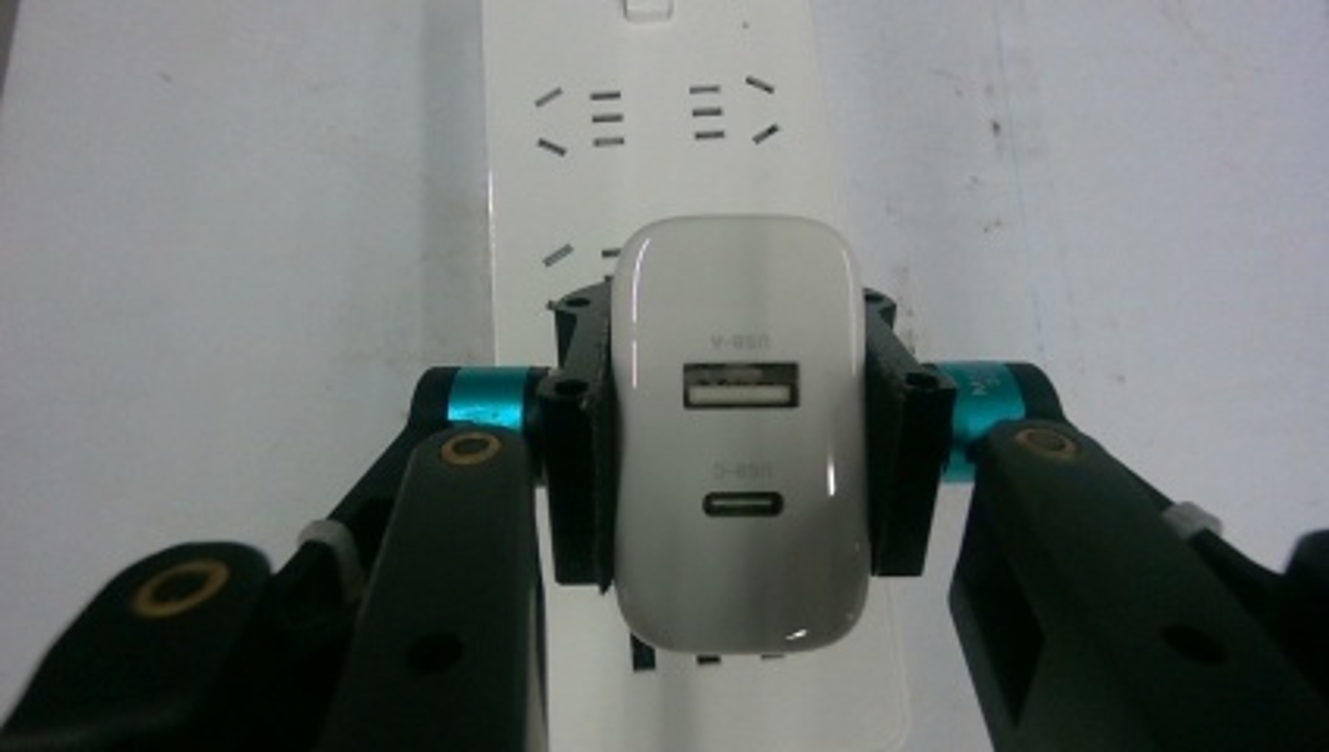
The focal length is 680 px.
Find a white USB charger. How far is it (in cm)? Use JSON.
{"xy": [738, 449], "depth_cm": 9.4}
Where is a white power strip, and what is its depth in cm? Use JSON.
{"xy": [675, 142], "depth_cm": 17.0}
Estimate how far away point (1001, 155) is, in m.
0.206
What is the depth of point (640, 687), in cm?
14.6
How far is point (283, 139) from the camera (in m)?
0.197
